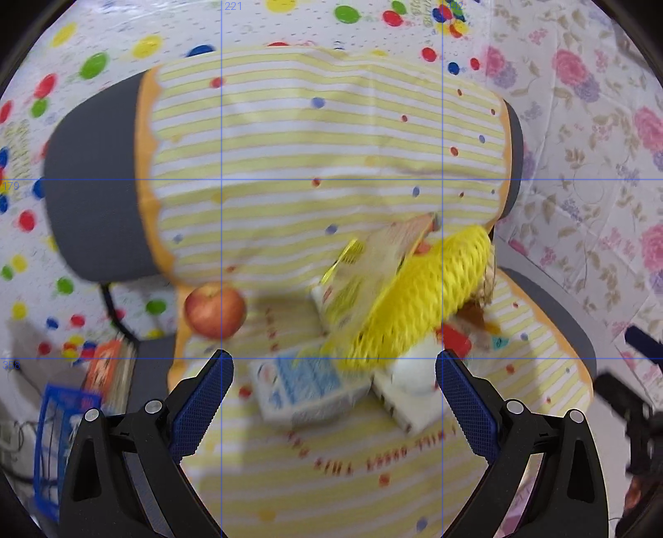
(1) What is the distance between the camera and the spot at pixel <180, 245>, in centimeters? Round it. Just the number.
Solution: 27
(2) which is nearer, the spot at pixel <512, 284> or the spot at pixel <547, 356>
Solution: spot at pixel <547, 356>
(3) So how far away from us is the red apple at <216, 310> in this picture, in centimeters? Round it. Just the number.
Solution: 28
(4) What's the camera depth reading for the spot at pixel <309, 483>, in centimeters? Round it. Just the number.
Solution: 18
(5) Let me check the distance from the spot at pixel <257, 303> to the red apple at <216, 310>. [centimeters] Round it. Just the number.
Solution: 8
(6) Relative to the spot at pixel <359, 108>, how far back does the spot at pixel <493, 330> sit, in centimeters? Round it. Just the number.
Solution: 7
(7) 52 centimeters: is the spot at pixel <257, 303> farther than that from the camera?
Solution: no
